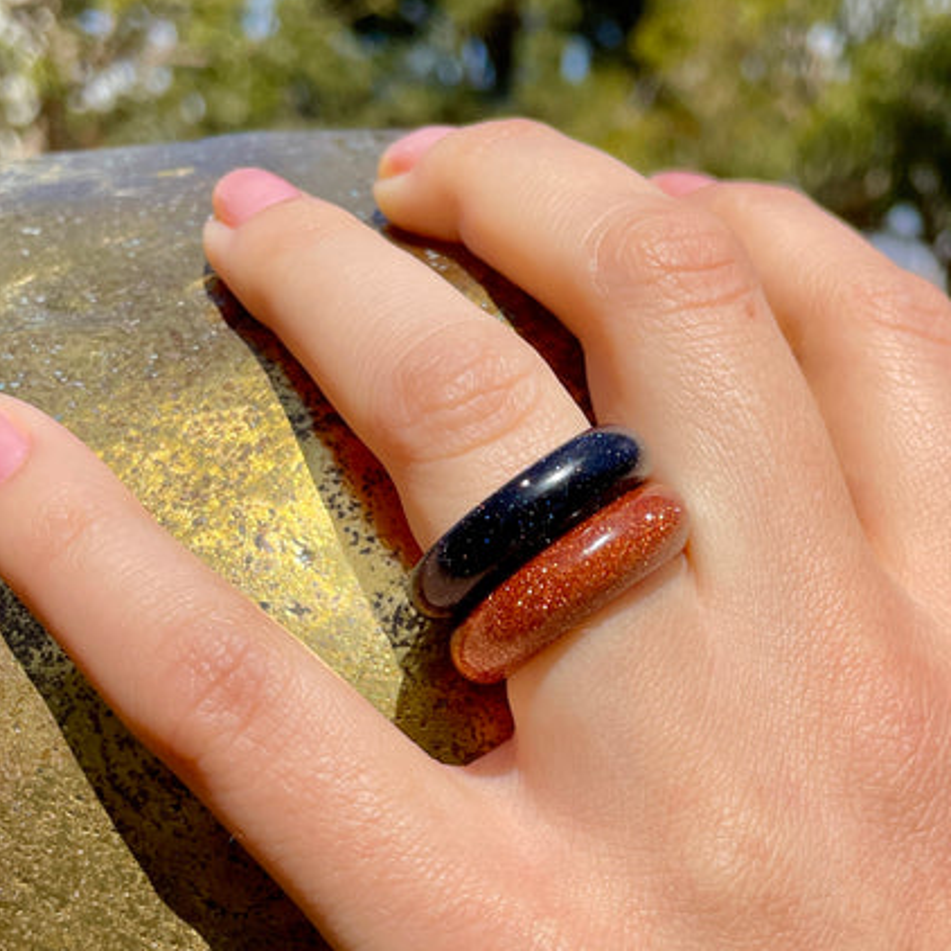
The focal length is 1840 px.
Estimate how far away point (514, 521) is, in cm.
14.5
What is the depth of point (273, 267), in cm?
16.9
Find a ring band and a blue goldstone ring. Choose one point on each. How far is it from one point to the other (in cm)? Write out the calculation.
Ring band: at (571, 582), depth ≈ 14.6 cm
Blue goldstone ring: at (526, 519), depth ≈ 14.5 cm
Difference across the image ≈ 0.6 cm
Depth difference = 14.6 - 14.5 = 0.1 cm
Distance = √(difference across the image² + depth difference²) = √(0.6² + 0.1²) = 0.6 cm
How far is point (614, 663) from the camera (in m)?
0.149
